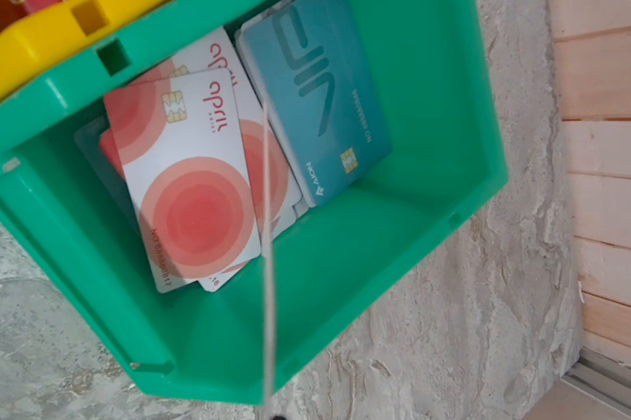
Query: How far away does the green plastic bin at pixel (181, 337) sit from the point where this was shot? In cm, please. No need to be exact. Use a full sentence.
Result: The estimated depth of the green plastic bin at pixel (181, 337) from the camera is 17 cm.
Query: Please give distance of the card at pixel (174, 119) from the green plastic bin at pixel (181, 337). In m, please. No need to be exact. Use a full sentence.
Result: The card at pixel (174, 119) and the green plastic bin at pixel (181, 337) sit about 0.09 m from each other.
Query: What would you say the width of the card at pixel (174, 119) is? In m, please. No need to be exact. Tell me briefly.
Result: Measured across, the card at pixel (174, 119) comes to 0.05 m.
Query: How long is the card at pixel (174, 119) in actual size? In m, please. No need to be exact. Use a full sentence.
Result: At its longest, the card at pixel (174, 119) measures roughly 0.08 m.
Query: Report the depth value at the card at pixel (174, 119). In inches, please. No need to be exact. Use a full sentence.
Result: The card at pixel (174, 119) is at a depth of 6 in.
